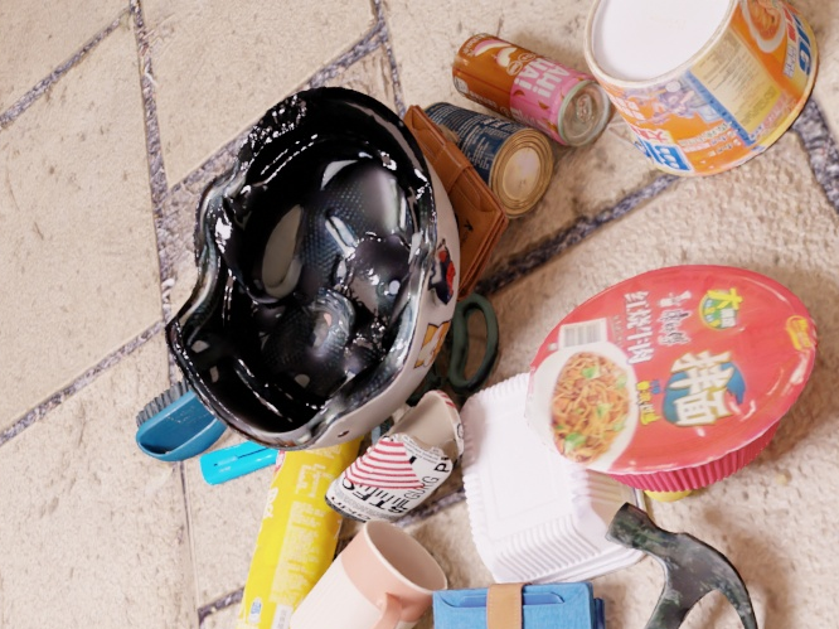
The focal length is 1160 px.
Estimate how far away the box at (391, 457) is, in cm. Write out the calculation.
Endpoints: (338, 512), (454, 403)
Actual size ~ 12.7 cm
Apparent size = sqrt((454 - 338)**2 + (512 - 403)**2) = 159 px
Distance from the camera = focal length * actual size / apparent size = 1160 * 12.7 / 159 = 92.7 cm
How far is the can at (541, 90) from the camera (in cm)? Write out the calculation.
Endpoints: (457, 50), (606, 125)
Actual size ~ 14.1 cm
Apparent size = sqrt((606 - 457)**2 + (125 - 50)**2) = 167 px
Distance from the camera = focal length * actual size / apparent size = 1160 * 14.1 / 167 = 97.9 cm
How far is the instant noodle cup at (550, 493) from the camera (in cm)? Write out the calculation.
Endpoints: (526, 372), (526, 583)
Actual size ~ 15.8 cm
Apparent size = 583 - 372 = 211 px
Distance from the camera = focal length * actual size / apparent size = 1160 * 15.8 / 211 = 86.9 cm
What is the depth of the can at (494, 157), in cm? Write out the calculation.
Endpoints: (437, 102), (526, 213)
Actual size ~ 12.0 cm
Apparent size = sqrt((526 - 437)**2 + (213 - 102)**2) = 142 px
Distance from the camera = focal length * actual size / apparent size = 1160 * 12.0 / 142 = 98.0 cm
